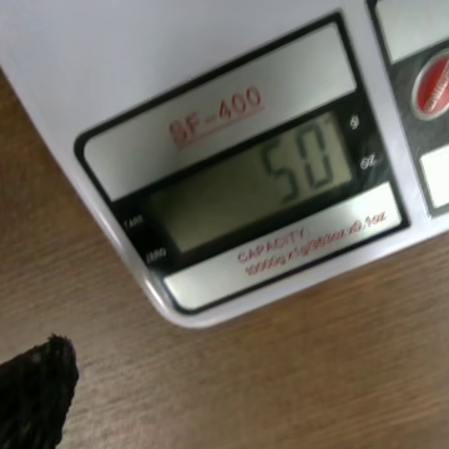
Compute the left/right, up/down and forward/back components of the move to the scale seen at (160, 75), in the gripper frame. 2.4 cm to the left; 6.3 cm up; 2.4 cm forward
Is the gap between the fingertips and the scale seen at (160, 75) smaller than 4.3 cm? no
